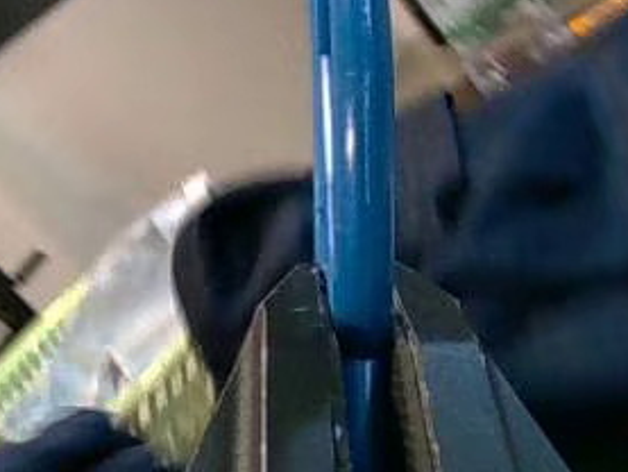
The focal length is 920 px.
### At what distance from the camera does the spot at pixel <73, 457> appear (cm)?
25.6

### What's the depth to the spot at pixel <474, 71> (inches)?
24.0

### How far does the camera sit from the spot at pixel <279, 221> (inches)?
11.6

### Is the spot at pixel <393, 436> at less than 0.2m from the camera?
yes

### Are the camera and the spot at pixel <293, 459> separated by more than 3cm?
yes

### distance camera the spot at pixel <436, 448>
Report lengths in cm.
7.5

